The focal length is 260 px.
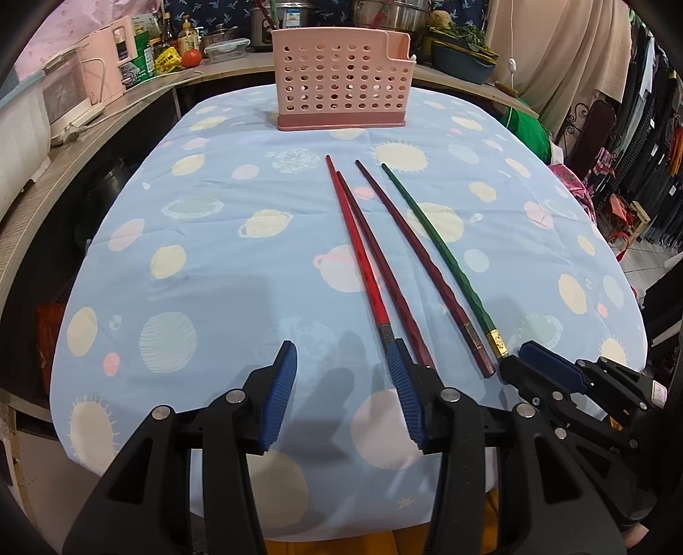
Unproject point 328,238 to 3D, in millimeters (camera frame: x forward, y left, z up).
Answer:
(202, 10, 30)

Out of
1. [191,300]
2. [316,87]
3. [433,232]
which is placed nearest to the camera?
[191,300]

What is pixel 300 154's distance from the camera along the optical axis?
271 millimetres

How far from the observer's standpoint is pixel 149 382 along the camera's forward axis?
12.7cm

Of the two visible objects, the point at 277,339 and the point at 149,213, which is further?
the point at 149,213

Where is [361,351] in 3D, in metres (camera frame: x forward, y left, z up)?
(0.154, -0.011, -0.045)

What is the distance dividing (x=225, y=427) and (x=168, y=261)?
17.1cm

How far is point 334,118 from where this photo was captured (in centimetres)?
30.9

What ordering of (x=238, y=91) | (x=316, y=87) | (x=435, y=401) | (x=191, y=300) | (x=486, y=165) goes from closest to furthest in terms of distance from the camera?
(x=435, y=401), (x=191, y=300), (x=316, y=87), (x=486, y=165), (x=238, y=91)

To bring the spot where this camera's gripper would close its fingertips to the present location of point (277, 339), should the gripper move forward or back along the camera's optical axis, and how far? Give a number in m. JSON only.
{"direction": "forward", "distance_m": 0.024}

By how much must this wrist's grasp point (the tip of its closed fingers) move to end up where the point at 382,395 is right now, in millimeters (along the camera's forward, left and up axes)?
(8, -23, -33)

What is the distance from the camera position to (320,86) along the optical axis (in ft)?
0.880

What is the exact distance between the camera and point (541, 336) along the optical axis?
16.1 centimetres

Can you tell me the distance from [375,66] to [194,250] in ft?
0.979

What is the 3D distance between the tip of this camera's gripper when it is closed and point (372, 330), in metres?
0.036

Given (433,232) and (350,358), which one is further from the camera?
(433,232)

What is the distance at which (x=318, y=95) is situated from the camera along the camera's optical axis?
28.2 cm

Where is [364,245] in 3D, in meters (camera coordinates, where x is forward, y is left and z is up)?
(0.199, -0.017, 0.024)

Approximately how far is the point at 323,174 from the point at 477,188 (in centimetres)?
17.2

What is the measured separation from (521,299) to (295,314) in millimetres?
179

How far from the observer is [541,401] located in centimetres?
10.1

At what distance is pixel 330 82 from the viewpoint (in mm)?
262

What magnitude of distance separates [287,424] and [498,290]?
0.179 meters

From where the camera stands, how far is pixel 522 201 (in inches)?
10.03

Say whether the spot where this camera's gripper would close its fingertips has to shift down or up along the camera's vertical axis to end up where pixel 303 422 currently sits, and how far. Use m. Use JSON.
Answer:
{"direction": "down", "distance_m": 0.046}

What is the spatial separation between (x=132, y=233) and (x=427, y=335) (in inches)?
10.99
